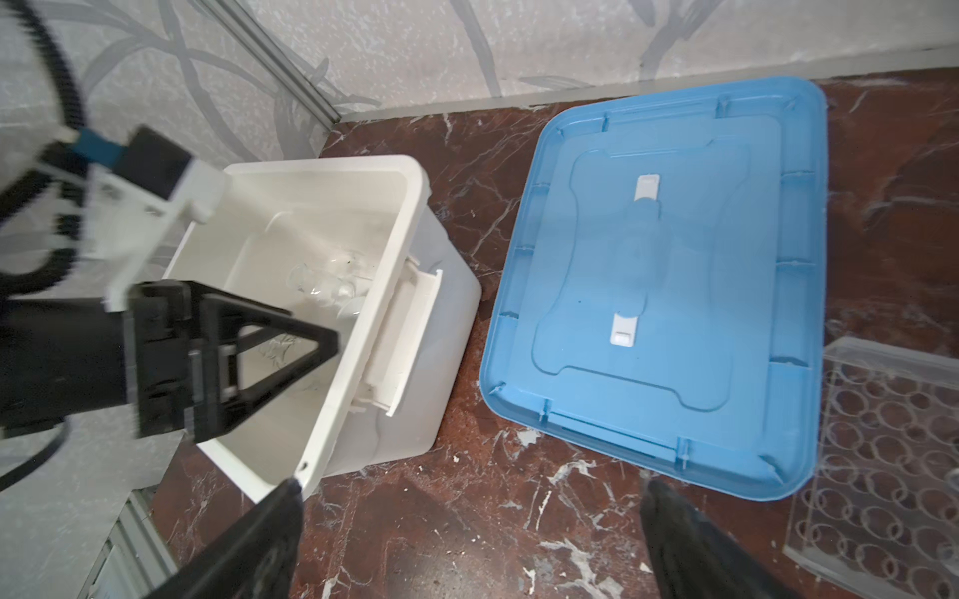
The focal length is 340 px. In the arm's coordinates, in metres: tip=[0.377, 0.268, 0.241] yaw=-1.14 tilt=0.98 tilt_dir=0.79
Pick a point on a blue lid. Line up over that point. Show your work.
Blue lid: at (660, 290)
Going straight down, the gripper lands at: (593, 475)
Gap right in the image ≈ 0.079 m
Gap up in the image ≈ 0.139 m
Image right, in the arm's axes = (cos(yaw), sin(yaw)) = (cos(-1.14), sin(-1.14)) = (0.418, -0.909)
Image up, in the arm's axes = (-sin(yaw), cos(yaw)) = (0.909, 0.418)
Move = gap right × image right + gap up × image up = 0.079 × (0.418, -0.909) + 0.139 × (0.909, 0.418) = (0.159, -0.014) m
Goal = tip + move = (0.377, 0.268) + (0.159, -0.014) = (0.536, 0.254) m
Distance to move = √(0.159² + (-0.014)²) = 0.160 m
Already lined up (within 0.02 m)? 0.160 ≥ 0.02, so no
